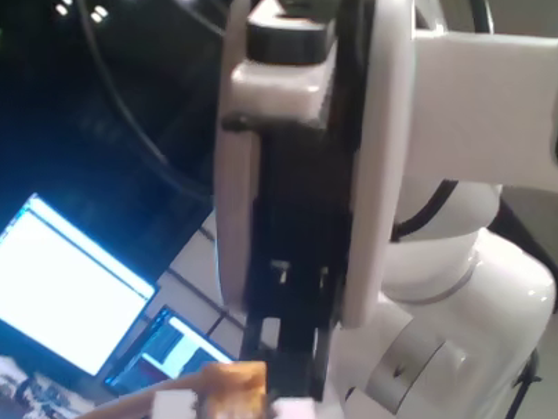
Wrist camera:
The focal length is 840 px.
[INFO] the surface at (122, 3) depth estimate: 11ft
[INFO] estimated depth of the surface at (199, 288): 11ft
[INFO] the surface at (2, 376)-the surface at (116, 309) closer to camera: the surface at (2, 376)
